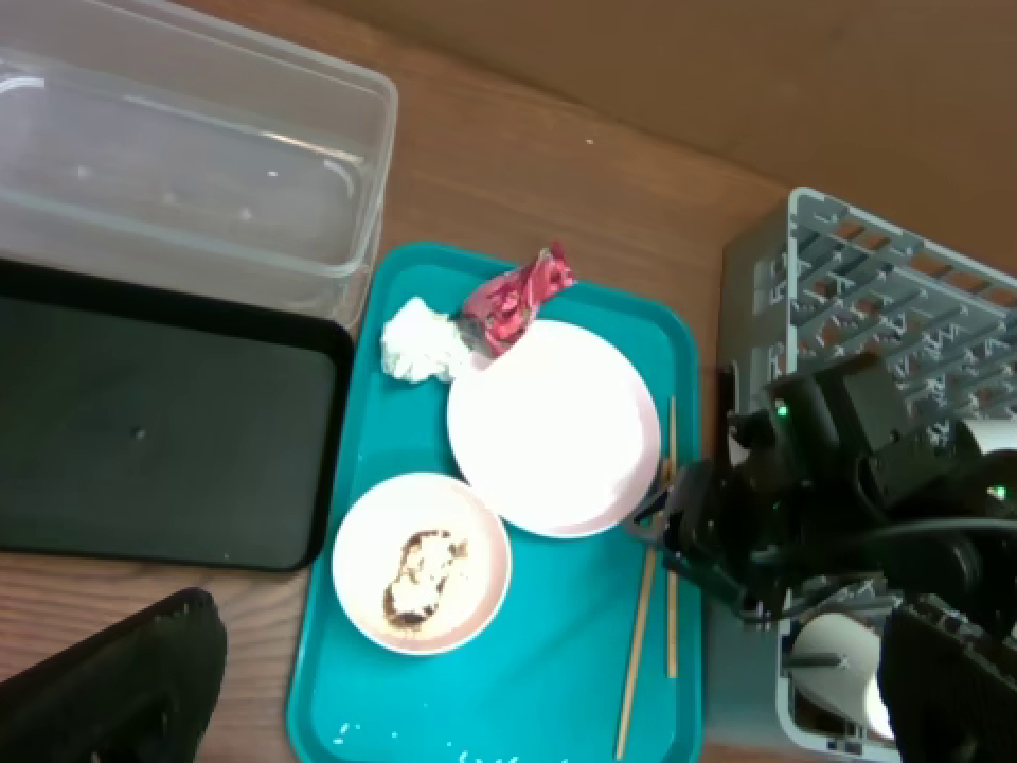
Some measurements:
### Work out how far the white bowl @ (418, 501) is from the camera's viewpoint. Give it in millimeters.
491 mm

### Is the black tray @ (109, 412) or the grey dish rack @ (842, 287) the nearer one?
The black tray

### When you look at this picture and think about how far things are from the camera, which would you say is nearer, the pale plate @ (556, 435) or the teal tray @ (507, 700)?
The teal tray

### distance the grey dish rack @ (842, 287) and the black tray @ (109, 412)
Give it in millimeters.
678 mm

